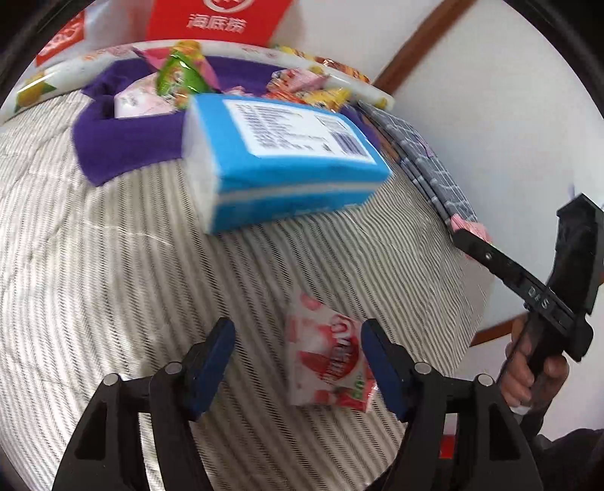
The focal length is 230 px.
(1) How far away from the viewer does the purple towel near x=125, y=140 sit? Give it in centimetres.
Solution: about 11 centimeters
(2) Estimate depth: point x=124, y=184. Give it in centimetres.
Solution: about 13 centimeters
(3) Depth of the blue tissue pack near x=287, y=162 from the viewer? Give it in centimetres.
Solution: about 12 centimeters
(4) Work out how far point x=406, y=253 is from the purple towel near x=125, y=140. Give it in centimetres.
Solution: about 29 centimeters
